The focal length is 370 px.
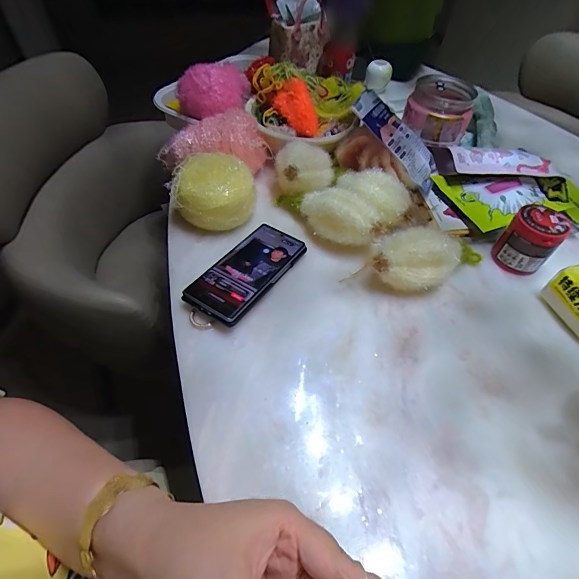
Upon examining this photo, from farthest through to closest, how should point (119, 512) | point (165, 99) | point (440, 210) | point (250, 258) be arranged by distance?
point (165, 99)
point (440, 210)
point (250, 258)
point (119, 512)

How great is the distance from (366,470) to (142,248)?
780mm

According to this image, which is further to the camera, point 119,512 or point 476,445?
point 476,445

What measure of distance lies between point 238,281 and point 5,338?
1.085 metres

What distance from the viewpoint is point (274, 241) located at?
0.490 metres

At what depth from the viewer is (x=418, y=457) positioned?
1.145 feet

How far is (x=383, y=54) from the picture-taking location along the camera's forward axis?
0.799 metres

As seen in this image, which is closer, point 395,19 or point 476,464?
point 476,464

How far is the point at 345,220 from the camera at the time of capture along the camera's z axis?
468 millimetres

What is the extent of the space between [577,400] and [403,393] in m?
0.188

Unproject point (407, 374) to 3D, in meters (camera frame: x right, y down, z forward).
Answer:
(0.130, 0.093, 0.402)

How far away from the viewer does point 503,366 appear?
1.345ft

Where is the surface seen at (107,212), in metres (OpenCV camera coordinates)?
(-0.458, -0.195, 0.925)

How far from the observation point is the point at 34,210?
0.816 metres

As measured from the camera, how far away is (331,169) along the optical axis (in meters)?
0.557

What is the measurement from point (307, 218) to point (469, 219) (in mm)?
243

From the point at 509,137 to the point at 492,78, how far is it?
1242 millimetres

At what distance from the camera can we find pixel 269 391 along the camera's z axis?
1.244 ft

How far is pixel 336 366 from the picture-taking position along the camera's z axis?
400mm

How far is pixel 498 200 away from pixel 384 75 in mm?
461

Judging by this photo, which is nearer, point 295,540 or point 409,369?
point 295,540

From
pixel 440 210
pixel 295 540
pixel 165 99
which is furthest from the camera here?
pixel 165 99

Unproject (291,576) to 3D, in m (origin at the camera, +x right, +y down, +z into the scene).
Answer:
(0.001, 0.155, 0.198)
